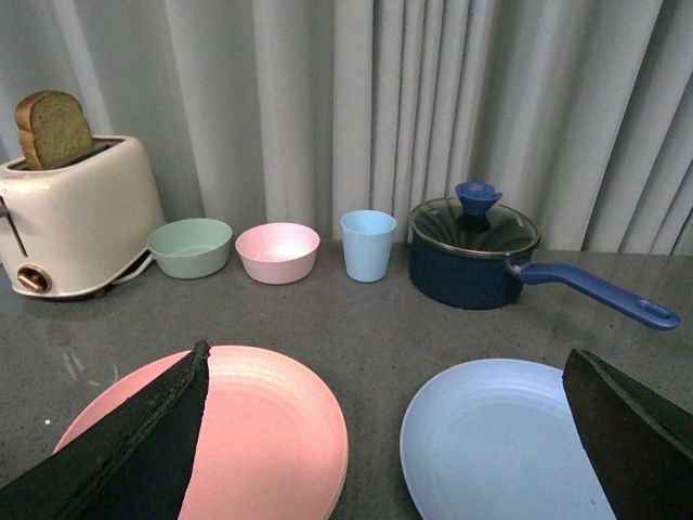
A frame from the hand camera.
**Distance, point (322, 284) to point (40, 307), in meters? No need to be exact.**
0.36 meters.

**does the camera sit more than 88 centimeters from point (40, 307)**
No.

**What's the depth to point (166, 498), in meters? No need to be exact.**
0.08 meters.

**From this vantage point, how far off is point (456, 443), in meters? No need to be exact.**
0.37 meters.

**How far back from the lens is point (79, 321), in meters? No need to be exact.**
0.51 meters.

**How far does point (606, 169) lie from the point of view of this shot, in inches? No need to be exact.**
25 inches.

